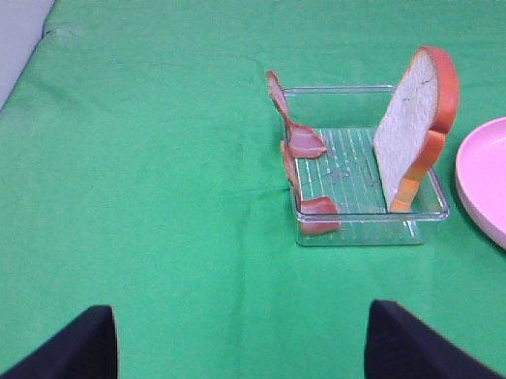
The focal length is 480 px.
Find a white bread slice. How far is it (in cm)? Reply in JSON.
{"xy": [420, 115], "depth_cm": 42.0}
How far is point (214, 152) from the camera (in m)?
0.531
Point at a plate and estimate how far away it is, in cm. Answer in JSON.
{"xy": [504, 157], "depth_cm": 51.3}
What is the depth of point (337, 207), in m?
0.478
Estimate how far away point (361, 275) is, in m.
0.426
